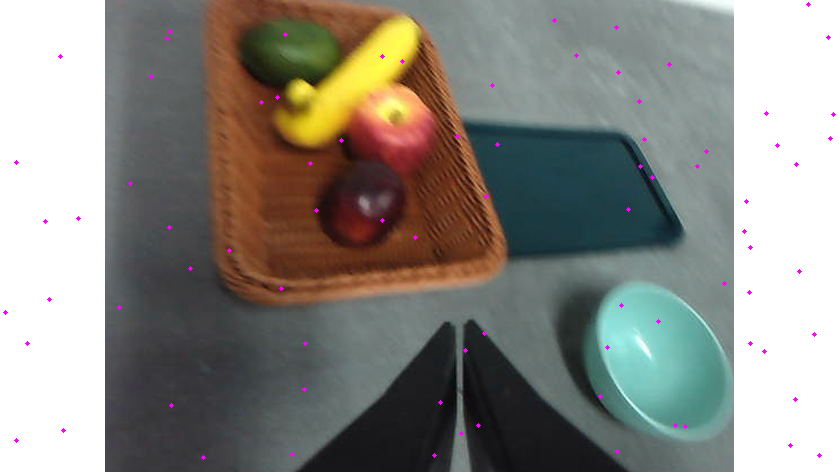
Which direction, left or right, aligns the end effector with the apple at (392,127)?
Left

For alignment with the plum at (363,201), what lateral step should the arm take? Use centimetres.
Left: 6.8 cm

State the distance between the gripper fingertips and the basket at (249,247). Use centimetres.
24.8 cm

